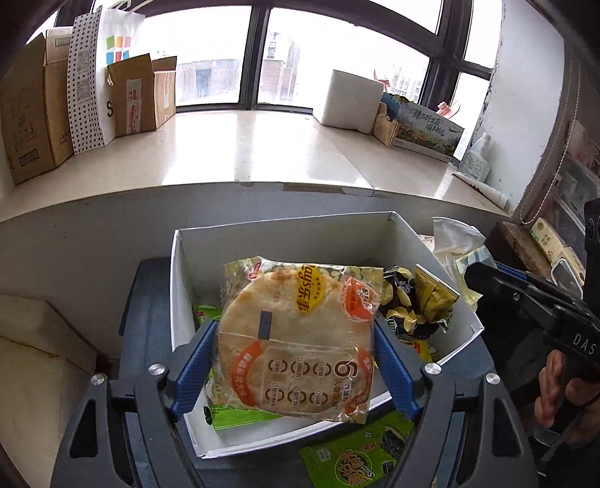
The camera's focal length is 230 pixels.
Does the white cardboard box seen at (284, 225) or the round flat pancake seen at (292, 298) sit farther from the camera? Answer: white cardboard box
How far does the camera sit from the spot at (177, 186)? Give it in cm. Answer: 25.9
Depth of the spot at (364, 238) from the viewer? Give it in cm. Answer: 31.8
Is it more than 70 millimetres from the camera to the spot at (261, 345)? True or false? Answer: true
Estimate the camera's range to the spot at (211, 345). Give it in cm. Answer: 9.8
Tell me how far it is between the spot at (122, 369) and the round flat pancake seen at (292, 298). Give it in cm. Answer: 26.6
